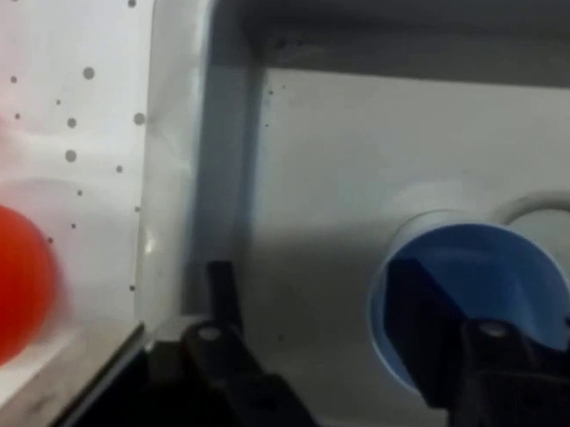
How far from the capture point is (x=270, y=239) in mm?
226

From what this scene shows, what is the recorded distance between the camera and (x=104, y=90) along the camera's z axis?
166 mm

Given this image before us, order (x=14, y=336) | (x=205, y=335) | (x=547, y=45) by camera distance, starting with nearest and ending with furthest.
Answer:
1. (x=205, y=335)
2. (x=14, y=336)
3. (x=547, y=45)

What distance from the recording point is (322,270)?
227mm

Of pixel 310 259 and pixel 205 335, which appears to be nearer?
pixel 205 335

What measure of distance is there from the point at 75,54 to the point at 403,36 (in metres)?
0.106

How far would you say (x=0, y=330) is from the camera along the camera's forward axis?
0.151m

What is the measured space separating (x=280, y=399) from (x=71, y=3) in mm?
121

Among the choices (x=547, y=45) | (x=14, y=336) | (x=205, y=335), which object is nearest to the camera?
(x=205, y=335)

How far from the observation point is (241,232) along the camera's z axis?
0.728ft

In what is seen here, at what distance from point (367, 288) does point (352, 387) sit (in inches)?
1.47

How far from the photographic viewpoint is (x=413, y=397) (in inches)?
9.08

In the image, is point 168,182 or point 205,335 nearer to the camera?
point 205,335

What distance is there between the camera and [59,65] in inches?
6.53

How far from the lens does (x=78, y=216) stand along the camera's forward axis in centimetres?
17.1

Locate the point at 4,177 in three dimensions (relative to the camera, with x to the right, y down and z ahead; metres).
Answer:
(-0.079, -0.010, 0.172)

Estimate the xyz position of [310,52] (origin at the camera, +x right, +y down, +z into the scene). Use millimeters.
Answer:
(8, -54, 216)

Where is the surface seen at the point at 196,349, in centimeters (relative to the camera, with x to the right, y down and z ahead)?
(-1.6, 2.5, 11.5)

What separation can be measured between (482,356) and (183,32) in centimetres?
10.2

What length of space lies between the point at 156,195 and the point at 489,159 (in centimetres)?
11.6

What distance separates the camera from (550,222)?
0.221 metres

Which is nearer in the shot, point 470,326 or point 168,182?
point 470,326

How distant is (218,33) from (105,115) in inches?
1.46
